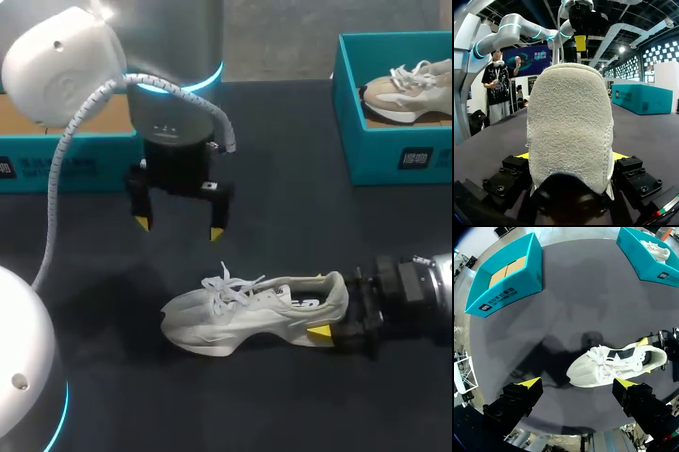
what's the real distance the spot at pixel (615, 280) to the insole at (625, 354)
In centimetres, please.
28cm

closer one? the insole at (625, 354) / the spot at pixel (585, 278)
The insole at (625, 354).

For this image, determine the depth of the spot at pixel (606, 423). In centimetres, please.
Approximately 28cm.

